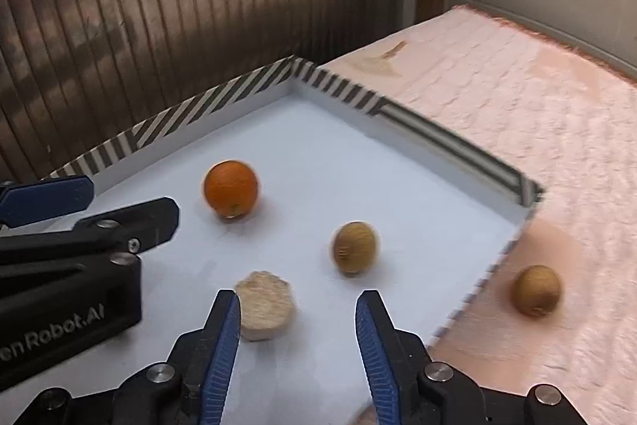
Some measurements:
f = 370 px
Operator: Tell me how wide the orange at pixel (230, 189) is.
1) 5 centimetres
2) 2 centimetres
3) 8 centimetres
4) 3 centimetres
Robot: 4)
